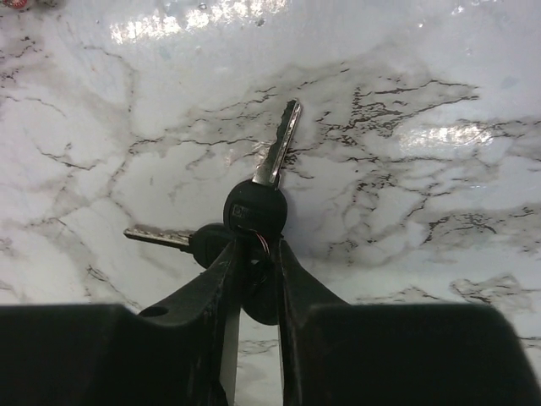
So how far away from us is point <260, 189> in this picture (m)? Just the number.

0.138

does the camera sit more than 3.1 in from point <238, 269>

yes

